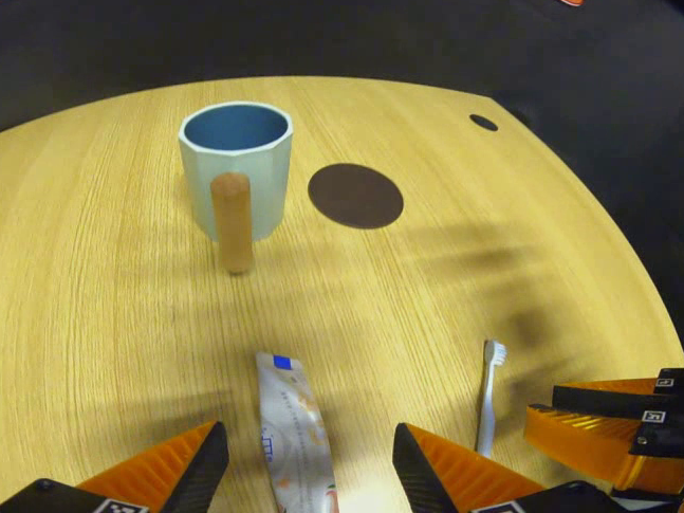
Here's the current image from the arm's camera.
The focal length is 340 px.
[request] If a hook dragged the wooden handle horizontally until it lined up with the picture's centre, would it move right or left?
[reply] Right.
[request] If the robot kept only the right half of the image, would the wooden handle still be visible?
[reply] No.
